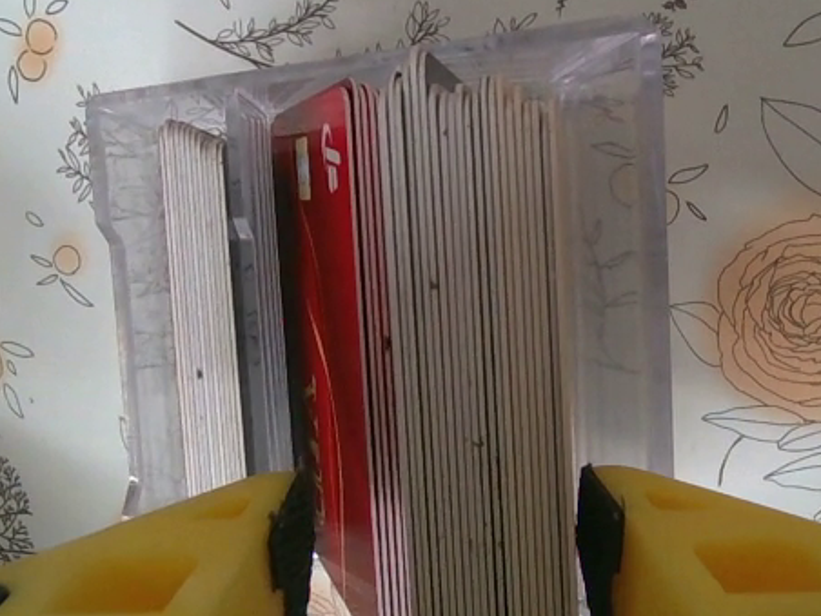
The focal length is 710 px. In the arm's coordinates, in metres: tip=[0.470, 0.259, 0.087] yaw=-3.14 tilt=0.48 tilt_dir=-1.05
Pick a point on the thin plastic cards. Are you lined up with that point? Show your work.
Thin plastic cards: at (449, 377)
Where the gripper would land: (446, 500)
Gap right in the picture: about 0.000 m
Gap up in the picture: about 0.016 m
Picture right, in the arm's axes = (cos(yaw), sin(yaw)) = (cos(-3.14), sin(-3.14)) = (-1.000, -0.002)
Picture up, in the arm's axes = (-sin(yaw), cos(yaw)) = (0.002, -1.000)
Move = gap right * picture right + gap up * picture up = 0.000 * (-1.000, -0.002) + 0.016 * (0.002, -1.000) = (0.000, -0.016) m
Target = tip + move = (0.470, 0.259) + (0.000, -0.016) = (0.470, 0.243) m
Distance to move = sqrt(0.000^2 + (-0.016)^2) = 0.016 m
Lined up (within 0.02 m)? 0.016 < 0.02, so yes
